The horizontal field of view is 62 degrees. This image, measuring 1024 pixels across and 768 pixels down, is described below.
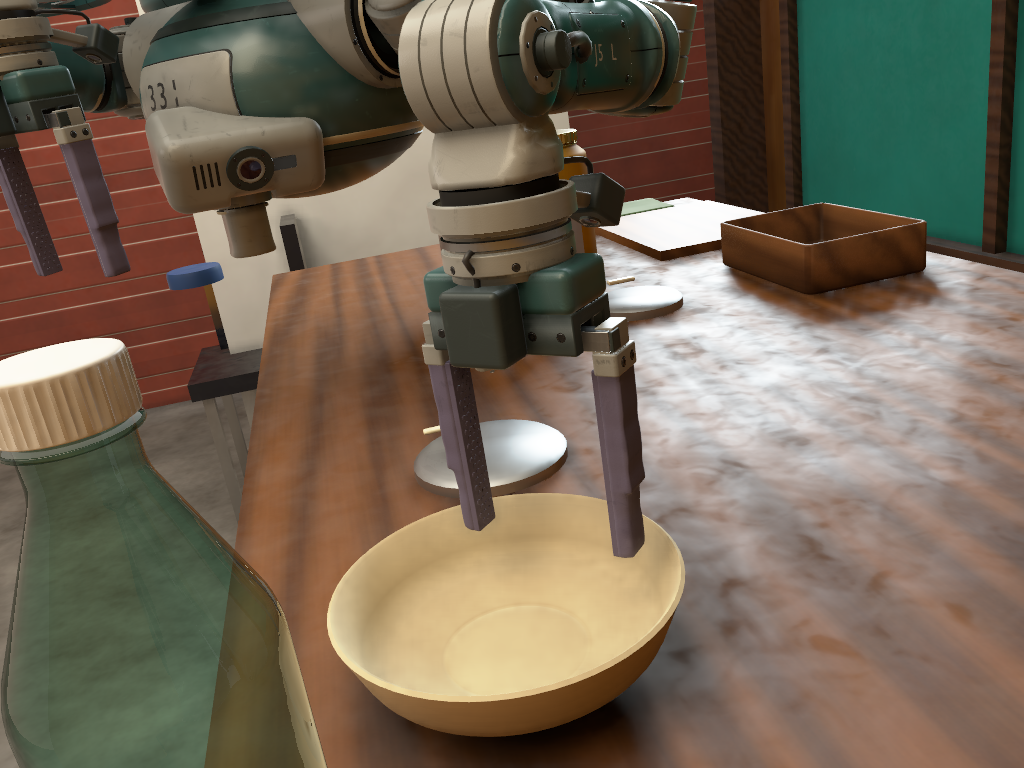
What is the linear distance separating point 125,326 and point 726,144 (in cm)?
268.1

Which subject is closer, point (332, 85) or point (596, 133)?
point (332, 85)

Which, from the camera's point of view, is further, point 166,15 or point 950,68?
point 950,68

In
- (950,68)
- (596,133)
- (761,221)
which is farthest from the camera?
(596,133)

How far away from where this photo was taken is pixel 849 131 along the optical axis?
3.103 m

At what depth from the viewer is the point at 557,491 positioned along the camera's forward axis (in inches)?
24.56

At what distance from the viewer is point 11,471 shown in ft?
10.873

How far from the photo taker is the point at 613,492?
415 millimetres

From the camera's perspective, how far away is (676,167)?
13.293 feet

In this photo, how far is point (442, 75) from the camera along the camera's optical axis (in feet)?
1.173

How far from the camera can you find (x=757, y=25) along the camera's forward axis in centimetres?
350.3

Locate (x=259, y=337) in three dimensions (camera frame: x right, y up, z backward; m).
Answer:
(-0.771, 0.142, -2.615)

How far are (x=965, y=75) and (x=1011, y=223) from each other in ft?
1.505

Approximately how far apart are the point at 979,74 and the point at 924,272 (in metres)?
1.847

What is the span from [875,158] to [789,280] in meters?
2.286

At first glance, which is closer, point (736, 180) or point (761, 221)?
point (761, 221)

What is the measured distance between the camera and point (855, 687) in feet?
1.301

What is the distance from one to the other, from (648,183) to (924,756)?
3878 mm

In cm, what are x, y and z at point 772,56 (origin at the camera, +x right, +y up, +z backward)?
(111.0, 139.6, -365.2)

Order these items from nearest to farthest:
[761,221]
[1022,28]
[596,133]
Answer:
[761,221] < [1022,28] < [596,133]

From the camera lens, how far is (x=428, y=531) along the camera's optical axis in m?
0.504

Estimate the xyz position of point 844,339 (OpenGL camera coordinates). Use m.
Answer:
(0.325, 0.043, -0.837)

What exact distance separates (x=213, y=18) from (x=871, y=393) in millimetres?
643
